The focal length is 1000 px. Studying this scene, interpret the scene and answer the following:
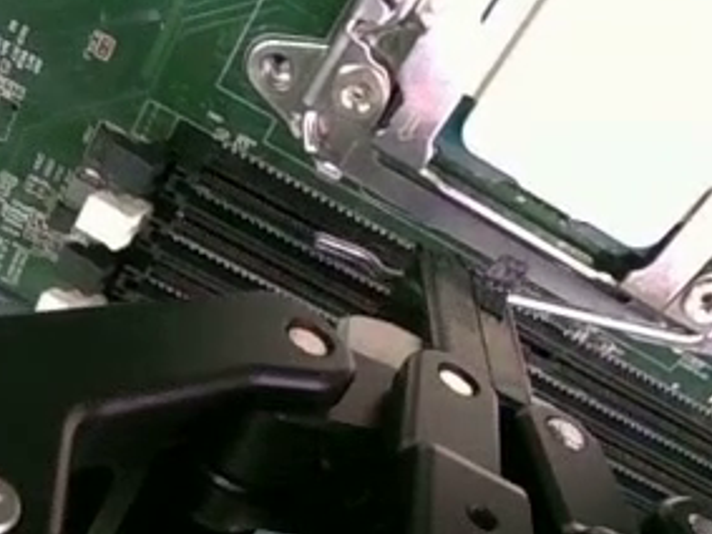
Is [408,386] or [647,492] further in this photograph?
[647,492]

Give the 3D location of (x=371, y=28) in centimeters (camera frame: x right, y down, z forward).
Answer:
(0.2, -3.5, 15.2)

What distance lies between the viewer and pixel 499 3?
148 mm

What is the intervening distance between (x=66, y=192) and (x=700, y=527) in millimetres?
117

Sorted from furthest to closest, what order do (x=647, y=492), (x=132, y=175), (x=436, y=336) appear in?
(x=647, y=492) > (x=132, y=175) > (x=436, y=336)

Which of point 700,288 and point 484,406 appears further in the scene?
point 700,288

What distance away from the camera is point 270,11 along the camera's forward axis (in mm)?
158

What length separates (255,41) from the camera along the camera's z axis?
0.525ft

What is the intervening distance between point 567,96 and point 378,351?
5.4 cm

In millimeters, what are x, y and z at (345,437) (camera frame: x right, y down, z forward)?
(-1, 19, 108)

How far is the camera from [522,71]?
15.2 centimetres

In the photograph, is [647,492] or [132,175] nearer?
[132,175]

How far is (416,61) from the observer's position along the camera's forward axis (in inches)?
6.01

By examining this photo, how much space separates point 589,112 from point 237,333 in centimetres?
7.4

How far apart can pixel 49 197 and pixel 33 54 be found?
25mm

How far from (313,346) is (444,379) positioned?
0.017 m

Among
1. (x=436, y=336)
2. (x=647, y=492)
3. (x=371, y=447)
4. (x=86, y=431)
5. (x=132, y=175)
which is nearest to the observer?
(x=86, y=431)

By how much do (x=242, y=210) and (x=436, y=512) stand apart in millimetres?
91

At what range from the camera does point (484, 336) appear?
0.137 m

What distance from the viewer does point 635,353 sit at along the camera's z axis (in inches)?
7.23

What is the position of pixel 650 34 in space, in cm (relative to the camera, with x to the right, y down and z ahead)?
(4.2, -3.3, 14.7)

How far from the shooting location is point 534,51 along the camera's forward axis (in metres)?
0.150

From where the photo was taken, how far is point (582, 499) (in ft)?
0.349
